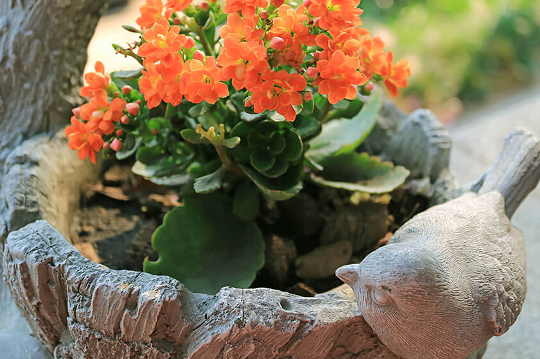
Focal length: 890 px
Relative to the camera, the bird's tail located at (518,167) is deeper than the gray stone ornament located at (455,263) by 4.4 centimeters.
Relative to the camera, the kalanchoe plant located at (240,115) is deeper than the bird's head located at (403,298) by 4.7 centimeters.
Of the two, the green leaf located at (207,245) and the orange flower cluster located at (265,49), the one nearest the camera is the orange flower cluster.
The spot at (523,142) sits 32.5 centimeters from the camera.
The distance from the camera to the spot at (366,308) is 27.7 centimeters.
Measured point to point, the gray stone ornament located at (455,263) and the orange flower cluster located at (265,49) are 9.0 centimeters apart.
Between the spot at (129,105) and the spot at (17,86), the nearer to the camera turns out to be the spot at (129,105).
